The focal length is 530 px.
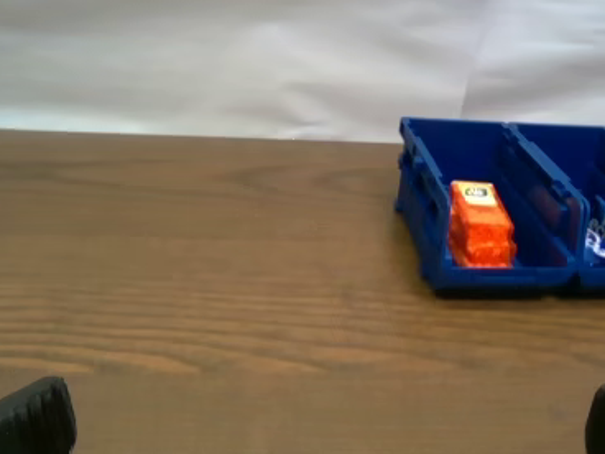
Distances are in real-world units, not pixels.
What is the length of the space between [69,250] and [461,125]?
1.138 feet

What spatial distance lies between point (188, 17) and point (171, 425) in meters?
0.415

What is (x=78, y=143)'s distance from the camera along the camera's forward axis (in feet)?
1.912

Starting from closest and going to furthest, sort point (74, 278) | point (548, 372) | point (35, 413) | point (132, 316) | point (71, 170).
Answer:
point (35, 413) → point (548, 372) → point (132, 316) → point (74, 278) → point (71, 170)

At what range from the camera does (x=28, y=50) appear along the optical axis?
0.563m

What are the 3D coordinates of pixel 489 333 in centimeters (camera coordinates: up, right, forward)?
(-7.3, 12.8, 36.2)

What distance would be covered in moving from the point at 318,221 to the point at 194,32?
249mm

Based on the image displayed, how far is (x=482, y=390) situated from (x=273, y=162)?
0.334 m

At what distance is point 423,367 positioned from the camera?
13.12 inches

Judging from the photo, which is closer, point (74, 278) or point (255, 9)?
point (74, 278)

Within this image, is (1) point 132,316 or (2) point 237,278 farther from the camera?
(2) point 237,278

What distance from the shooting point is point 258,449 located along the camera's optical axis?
11.07 inches

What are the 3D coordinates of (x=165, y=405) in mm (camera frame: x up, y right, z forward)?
(-100, -77, 302)

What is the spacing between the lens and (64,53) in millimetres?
566

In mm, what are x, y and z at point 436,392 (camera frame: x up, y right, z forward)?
(-99, 81, 318)

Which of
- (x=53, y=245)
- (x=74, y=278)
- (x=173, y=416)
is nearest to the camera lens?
(x=173, y=416)

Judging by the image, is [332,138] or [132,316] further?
[332,138]

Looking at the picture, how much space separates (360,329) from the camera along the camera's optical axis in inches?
14.19

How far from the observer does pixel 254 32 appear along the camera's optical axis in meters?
0.557

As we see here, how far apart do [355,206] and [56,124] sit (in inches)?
14.11

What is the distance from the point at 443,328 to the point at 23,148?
0.465 m

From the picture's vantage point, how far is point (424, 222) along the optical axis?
16.02 inches

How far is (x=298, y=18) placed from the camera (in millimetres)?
550
